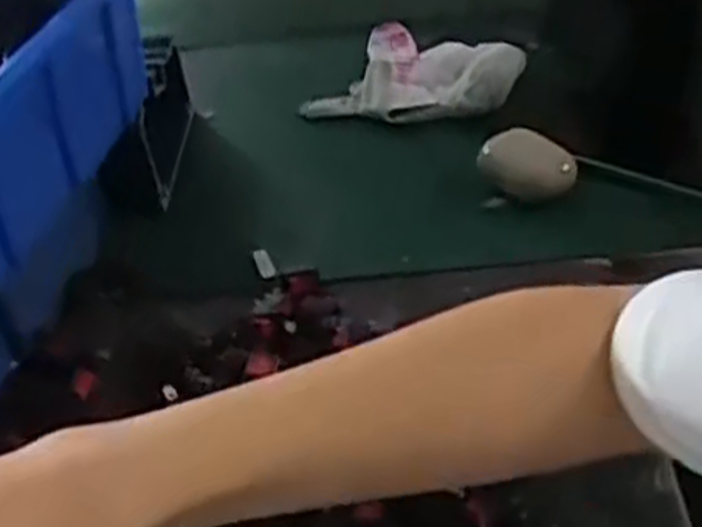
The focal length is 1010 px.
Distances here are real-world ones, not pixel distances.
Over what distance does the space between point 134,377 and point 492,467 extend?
21.2 centimetres

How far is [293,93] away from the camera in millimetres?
686

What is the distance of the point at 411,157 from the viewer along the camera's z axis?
24.22 inches

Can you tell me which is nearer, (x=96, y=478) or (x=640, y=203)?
(x=96, y=478)

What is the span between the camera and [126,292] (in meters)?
0.56

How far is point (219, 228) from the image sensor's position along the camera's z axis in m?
0.60

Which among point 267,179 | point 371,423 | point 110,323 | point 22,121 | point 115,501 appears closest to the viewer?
point 115,501

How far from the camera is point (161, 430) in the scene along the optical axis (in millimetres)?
293

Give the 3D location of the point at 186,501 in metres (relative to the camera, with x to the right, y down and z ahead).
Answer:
(-0.045, 0.065, 0.284)

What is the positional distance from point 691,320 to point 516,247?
22.9 centimetres

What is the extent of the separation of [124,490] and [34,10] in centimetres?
22.4

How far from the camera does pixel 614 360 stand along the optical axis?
1.131 feet

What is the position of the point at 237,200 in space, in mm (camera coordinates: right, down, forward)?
(-67, -38, 607)

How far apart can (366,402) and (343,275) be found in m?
0.23

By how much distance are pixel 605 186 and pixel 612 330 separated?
237 mm

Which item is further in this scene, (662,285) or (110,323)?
(110,323)

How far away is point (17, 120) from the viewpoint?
16.19 inches

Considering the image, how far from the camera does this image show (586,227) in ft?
1.80

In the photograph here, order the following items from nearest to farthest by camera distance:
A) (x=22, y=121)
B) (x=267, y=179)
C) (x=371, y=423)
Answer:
(x=371, y=423) → (x=22, y=121) → (x=267, y=179)

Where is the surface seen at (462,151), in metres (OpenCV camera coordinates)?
(0.068, -0.069, 0.614)

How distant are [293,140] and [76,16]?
23.3 cm

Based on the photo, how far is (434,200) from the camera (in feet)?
1.92

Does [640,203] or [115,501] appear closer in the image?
[115,501]
